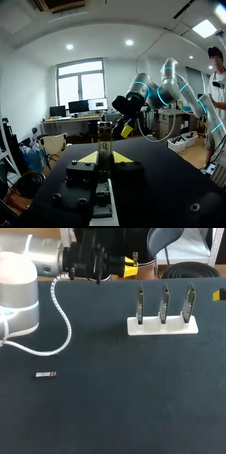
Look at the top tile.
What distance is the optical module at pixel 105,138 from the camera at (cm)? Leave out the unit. 11.2
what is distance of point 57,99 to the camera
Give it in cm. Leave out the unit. 302.0
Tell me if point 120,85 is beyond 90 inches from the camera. Yes.
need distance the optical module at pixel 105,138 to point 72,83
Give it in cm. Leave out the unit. 337.9
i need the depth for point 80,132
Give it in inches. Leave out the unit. 117.3
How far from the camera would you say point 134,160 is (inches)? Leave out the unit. 18.4
